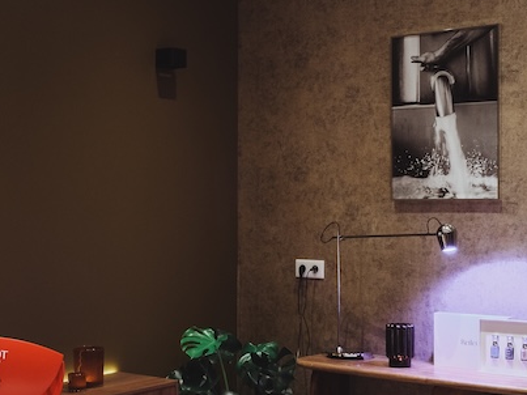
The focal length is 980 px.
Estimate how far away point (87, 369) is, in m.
3.68
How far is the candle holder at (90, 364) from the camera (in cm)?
373.7
